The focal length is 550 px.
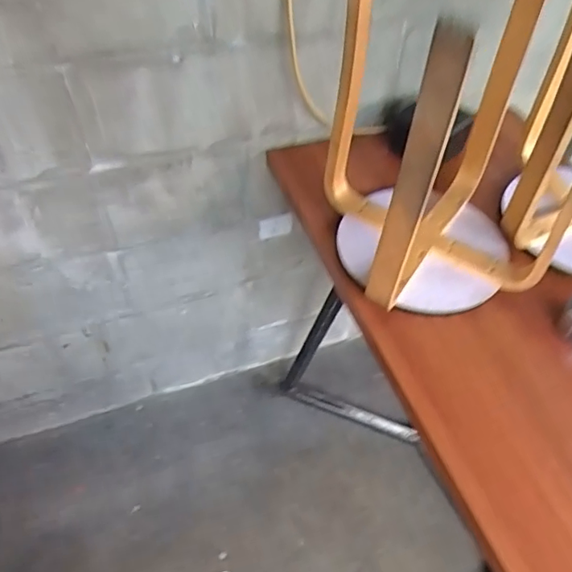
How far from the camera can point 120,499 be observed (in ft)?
4.537

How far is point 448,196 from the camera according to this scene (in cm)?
100.3

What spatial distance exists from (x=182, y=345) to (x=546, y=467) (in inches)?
38.38

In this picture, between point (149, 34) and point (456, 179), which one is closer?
point (149, 34)

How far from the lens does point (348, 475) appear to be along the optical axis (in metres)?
1.411

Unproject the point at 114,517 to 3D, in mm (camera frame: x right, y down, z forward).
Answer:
(-427, 582, 1358)

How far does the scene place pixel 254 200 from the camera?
1.199 meters

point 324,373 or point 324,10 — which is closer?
point 324,10

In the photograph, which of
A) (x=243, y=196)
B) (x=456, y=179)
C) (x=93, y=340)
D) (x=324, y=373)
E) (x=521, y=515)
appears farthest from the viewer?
(x=324, y=373)

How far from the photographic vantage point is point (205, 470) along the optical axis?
142.4 centimetres

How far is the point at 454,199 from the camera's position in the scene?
1.011 metres

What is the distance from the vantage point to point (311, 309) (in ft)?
5.007

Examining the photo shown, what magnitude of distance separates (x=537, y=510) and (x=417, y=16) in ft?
3.143

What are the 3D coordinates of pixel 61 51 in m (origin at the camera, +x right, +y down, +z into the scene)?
(-0.358, -0.374, 0.932)

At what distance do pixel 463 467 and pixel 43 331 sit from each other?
966 mm

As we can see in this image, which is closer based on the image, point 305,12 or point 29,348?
point 305,12

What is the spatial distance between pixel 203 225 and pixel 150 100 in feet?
0.876

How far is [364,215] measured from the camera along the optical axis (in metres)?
0.989

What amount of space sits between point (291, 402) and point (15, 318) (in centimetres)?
73.6

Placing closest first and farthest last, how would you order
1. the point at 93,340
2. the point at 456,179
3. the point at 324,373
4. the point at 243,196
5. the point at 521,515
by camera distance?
1. the point at 521,515
2. the point at 456,179
3. the point at 243,196
4. the point at 93,340
5. the point at 324,373

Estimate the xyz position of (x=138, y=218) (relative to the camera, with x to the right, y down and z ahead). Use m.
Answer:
(-0.293, -0.132, 1.132)

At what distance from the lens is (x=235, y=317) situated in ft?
4.766

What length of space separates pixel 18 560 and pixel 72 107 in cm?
105.2
